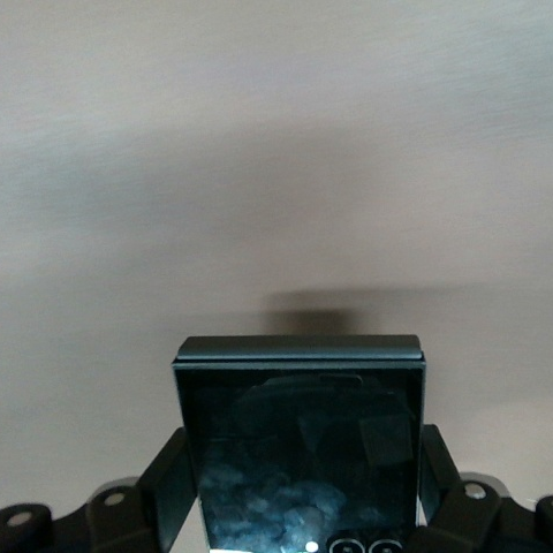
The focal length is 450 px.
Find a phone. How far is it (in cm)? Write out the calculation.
Position in the image: (302, 423)
Opposite edges: (189, 444), (419, 444)
Apparent size = 419 − 189 = 230 px
Real size ≈ 6.9 cm
Distance = focal length × real size / apparent size = 450 × 6.9 / 230 = 13.5 cm
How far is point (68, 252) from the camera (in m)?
0.163
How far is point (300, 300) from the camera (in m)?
0.169
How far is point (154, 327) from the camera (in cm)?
17.3
